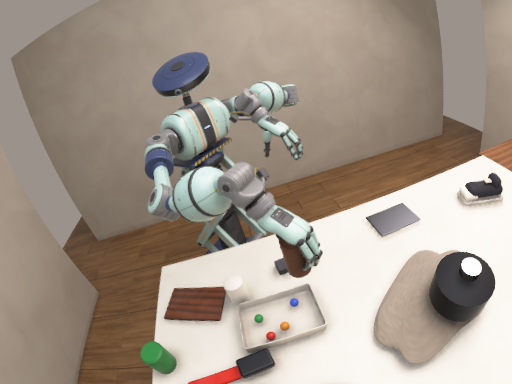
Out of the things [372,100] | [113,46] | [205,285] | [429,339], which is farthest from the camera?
[372,100]

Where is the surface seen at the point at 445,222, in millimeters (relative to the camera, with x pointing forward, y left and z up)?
(758, -692, -111)

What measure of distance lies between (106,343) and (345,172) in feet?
8.817

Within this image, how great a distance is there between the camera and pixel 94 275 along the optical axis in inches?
82.96

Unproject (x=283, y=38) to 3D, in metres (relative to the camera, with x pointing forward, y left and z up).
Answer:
(1.988, -0.243, 1.356)

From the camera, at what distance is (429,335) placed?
0.444m

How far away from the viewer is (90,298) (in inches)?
68.50

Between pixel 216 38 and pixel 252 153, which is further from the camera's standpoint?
pixel 252 153

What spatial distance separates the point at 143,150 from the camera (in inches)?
88.68

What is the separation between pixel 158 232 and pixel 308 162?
1.717 meters

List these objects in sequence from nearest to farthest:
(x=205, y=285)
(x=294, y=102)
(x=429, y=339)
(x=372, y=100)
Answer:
(x=429, y=339)
(x=205, y=285)
(x=294, y=102)
(x=372, y=100)

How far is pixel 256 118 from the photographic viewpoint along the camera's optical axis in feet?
2.636

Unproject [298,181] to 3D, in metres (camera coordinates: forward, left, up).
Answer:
(2.675, -0.446, 0.110)

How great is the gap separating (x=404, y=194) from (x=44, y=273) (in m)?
2.215

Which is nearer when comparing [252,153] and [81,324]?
[81,324]

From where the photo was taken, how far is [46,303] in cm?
122.7

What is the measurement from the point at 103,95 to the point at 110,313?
1868 mm

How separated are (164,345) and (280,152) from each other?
2.133m

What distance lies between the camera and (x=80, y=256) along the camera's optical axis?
2436 millimetres

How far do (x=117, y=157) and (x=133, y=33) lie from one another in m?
1.169

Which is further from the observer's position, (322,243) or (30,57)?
(30,57)

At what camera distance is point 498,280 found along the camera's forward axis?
49.3cm

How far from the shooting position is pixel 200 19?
178.8 centimetres
